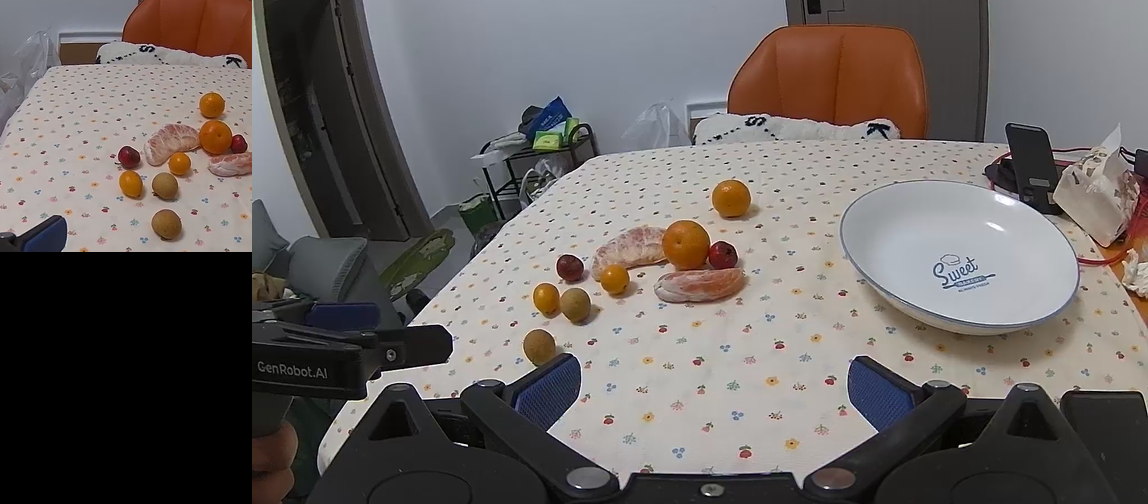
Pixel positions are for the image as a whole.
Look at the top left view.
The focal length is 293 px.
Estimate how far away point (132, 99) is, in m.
0.483
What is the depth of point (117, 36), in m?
1.709
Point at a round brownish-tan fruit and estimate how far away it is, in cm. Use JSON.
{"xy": [166, 224], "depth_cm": 25.1}
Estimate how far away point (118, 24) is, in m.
1.696
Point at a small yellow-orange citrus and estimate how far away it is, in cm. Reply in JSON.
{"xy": [130, 183], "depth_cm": 29.2}
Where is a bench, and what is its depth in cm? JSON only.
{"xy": [72, 106], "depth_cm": 44.6}
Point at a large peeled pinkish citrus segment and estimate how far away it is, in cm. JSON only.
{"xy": [170, 143], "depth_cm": 36.4}
